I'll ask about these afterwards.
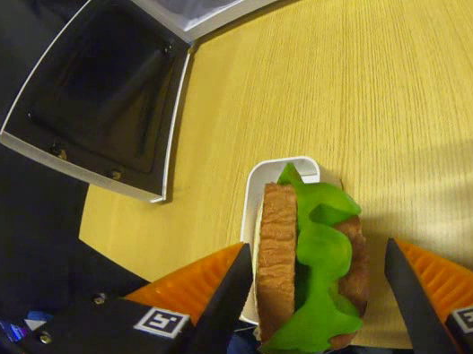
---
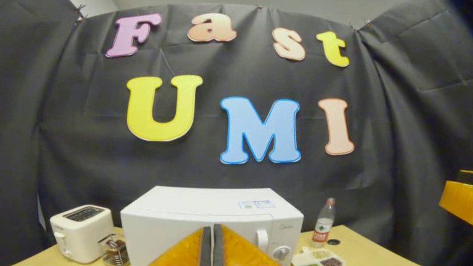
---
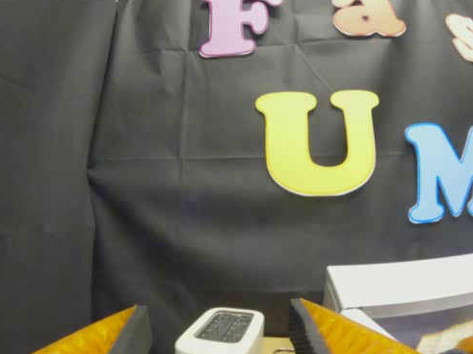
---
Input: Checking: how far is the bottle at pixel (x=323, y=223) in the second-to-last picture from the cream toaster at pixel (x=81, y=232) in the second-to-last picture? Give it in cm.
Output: Approx. 80.4 cm
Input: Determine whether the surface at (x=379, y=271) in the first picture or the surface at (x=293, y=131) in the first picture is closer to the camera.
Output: The surface at (x=379, y=271) in the first picture
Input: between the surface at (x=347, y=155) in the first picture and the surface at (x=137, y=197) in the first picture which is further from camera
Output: The surface at (x=137, y=197) in the first picture
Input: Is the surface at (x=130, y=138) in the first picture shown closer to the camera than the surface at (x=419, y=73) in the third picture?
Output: Yes
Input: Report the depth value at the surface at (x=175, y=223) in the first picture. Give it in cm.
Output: Approx. 39.4 cm
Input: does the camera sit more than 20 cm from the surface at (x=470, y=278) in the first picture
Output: No
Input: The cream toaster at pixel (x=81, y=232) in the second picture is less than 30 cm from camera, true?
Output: No
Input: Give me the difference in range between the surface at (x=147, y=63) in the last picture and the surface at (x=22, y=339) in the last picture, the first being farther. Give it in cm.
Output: Approx. 46.3 cm
